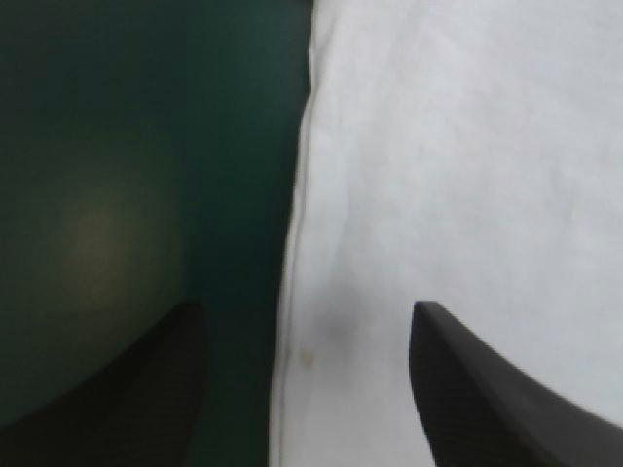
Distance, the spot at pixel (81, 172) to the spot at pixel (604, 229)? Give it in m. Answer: Close to 0.157 m.
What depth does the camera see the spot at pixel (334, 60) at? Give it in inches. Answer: Approximately 5.4 in.
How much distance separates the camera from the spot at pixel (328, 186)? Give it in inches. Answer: About 5.6 in.
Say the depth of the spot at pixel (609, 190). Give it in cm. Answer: Somewhere near 14.6 cm.
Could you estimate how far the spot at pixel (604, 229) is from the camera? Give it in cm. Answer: 14.7 cm.
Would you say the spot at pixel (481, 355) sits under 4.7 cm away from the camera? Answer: nope
